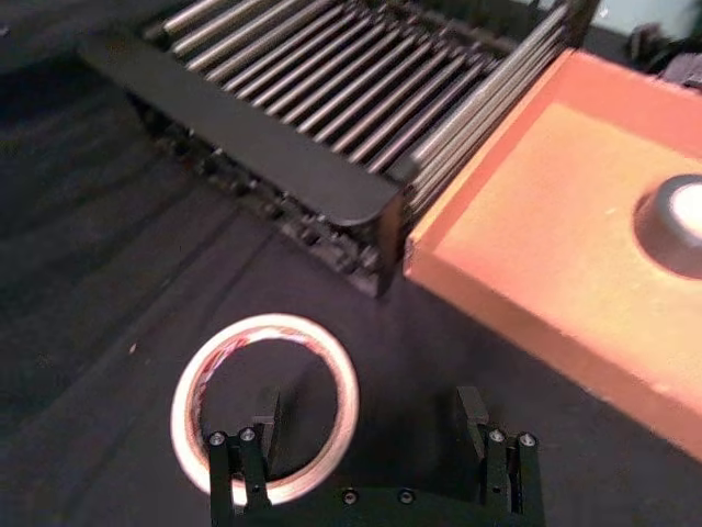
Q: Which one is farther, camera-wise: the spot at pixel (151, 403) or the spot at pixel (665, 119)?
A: the spot at pixel (665, 119)
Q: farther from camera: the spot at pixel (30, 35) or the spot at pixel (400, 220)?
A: the spot at pixel (30, 35)
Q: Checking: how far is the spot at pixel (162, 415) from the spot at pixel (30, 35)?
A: 42.1 cm
